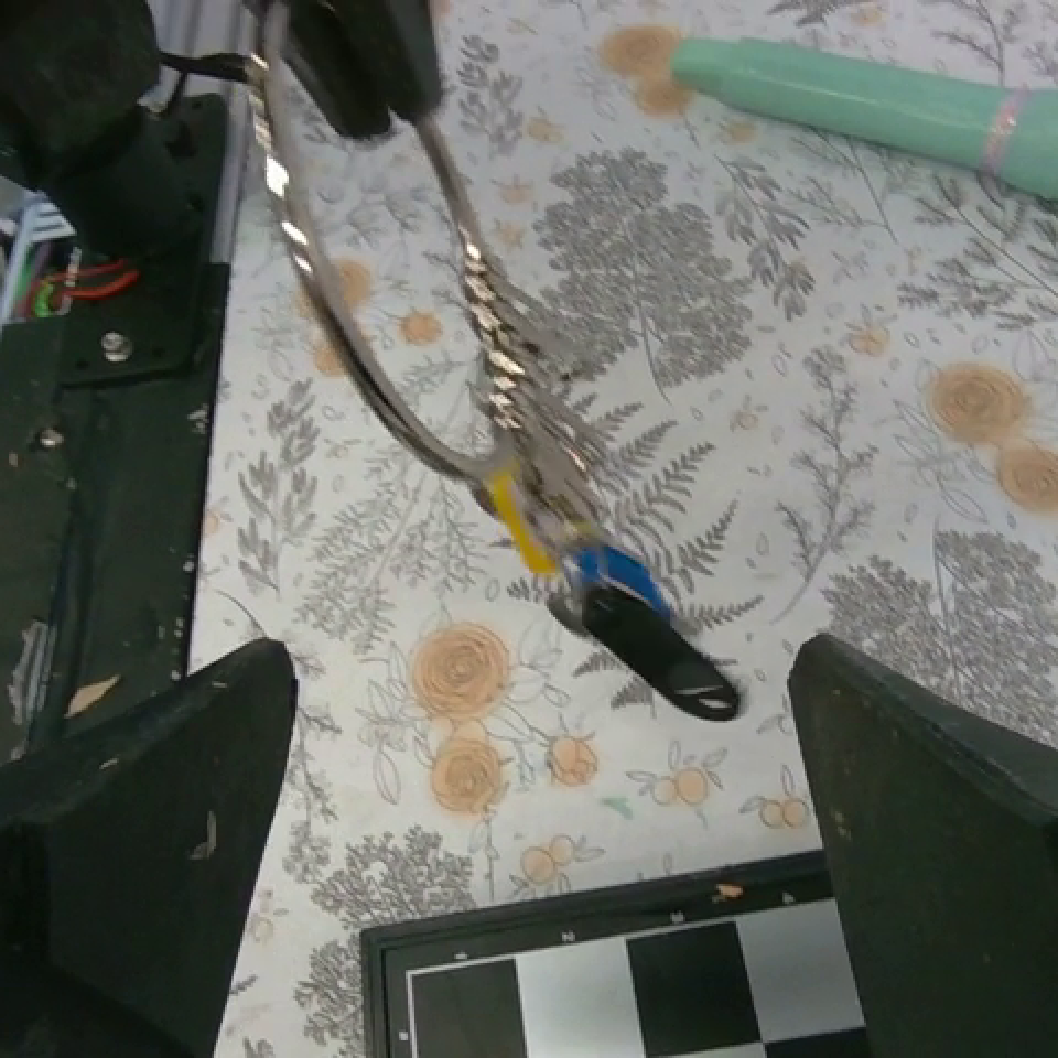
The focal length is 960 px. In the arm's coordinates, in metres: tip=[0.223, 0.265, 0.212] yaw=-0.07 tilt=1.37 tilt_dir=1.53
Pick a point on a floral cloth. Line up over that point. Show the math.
Floral cloth: at (1054, 446)
Going straight down, the gripper lands at: (630, 874)
Gap right in the image ~ 0.175 m
Gap up in the image ~ 0.159 m
Image right, in the arm's axes = (cos(yaw), sin(yaw)) = (cos(-0.07), sin(-0.07)) = (0.998, -0.070)
Image up, in the arm's axes = (-sin(yaw), cos(yaw)) = (0.070, 0.998)
Move = gap right * image right + gap up * image up = 0.175 * (0.998, -0.070) + 0.159 * (0.070, 0.998) = (0.186, 0.146) m
Goal = tip + move = (0.223, 0.265) + (0.186, 0.146) = (0.409, 0.411) m
Length of the move = sqrt(0.186**2 + 0.146**2) = 0.236 m
Lined up before moving (within 0.02 m)? 0.236 >= 0.02, so no
